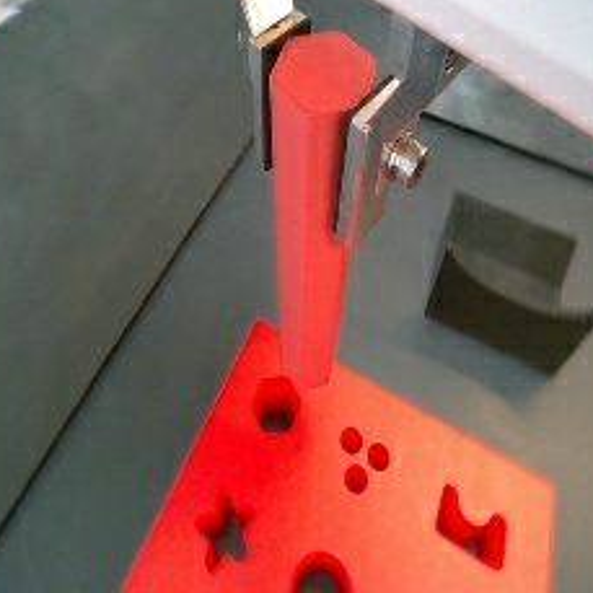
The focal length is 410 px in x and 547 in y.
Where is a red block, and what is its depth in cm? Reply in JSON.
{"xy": [317, 81], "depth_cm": 11.6}
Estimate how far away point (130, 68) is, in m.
0.394
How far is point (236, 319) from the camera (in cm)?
39.0
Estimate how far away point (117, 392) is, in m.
0.354
